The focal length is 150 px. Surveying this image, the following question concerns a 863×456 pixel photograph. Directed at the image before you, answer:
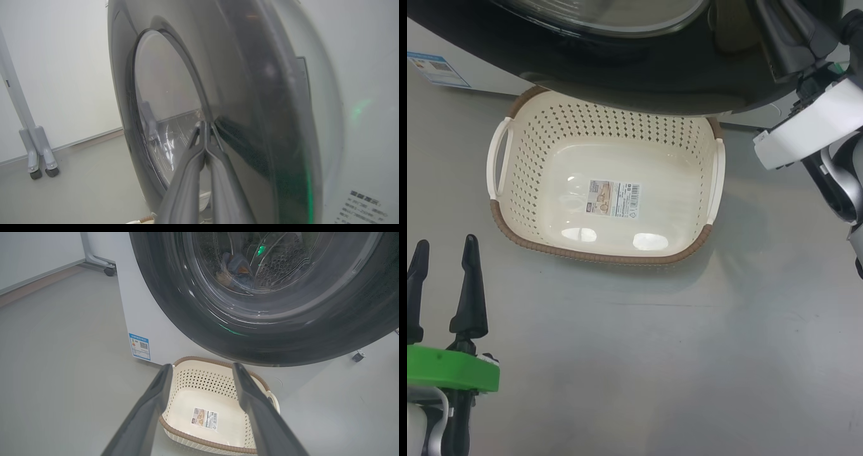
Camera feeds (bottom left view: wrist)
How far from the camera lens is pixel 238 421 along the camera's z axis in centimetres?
45.0

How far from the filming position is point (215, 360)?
429mm
